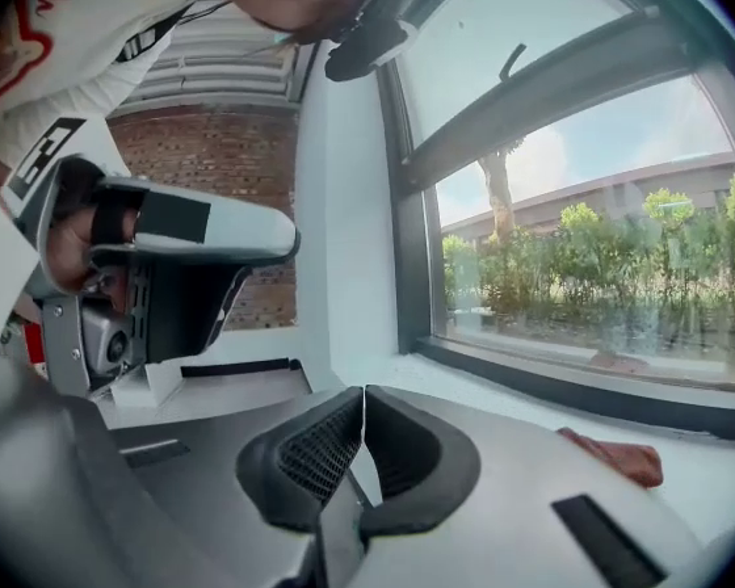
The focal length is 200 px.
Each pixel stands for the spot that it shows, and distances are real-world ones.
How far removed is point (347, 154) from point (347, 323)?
0.59 m

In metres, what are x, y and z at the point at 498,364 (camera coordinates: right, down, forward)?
(0.294, 0.160, 0.388)

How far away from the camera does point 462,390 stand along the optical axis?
0.39 metres

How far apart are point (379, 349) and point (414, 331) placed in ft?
0.45

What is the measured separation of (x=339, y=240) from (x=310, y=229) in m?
0.31

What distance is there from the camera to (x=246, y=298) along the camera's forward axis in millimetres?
1447

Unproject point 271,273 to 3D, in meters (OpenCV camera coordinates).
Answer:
(-0.796, -0.166, 1.532)

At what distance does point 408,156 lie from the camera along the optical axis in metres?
0.61

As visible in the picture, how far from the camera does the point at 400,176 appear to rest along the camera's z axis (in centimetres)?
65.8

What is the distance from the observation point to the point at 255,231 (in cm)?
10.9

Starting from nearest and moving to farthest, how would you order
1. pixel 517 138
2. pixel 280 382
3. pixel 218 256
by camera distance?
pixel 218 256, pixel 517 138, pixel 280 382

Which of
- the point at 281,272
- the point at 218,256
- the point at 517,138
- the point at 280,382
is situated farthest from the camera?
the point at 281,272

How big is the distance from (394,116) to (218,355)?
187.6 cm

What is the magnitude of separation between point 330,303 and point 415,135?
0.70m

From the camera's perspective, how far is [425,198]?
2.276ft

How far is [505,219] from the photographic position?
1.447ft

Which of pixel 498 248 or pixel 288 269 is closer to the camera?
pixel 498 248

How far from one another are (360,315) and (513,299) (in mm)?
449

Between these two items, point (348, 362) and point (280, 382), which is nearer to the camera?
point (348, 362)

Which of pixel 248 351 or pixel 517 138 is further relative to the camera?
pixel 248 351

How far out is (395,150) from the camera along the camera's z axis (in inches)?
25.45

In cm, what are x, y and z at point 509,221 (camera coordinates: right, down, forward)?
(37.1, -18.8, 43.1)

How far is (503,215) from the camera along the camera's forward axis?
44.6 centimetres
